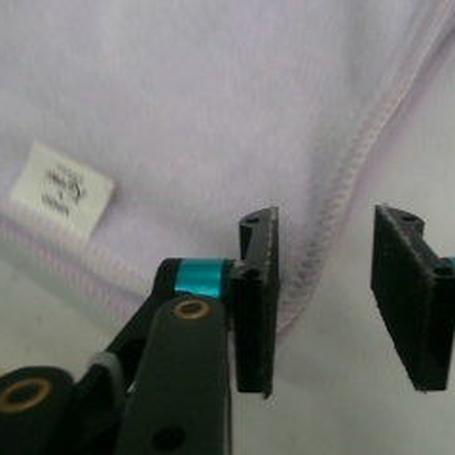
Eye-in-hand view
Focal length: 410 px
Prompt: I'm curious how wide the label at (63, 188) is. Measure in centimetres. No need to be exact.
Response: 3 centimetres

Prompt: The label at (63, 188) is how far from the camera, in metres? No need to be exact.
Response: 0.17 metres

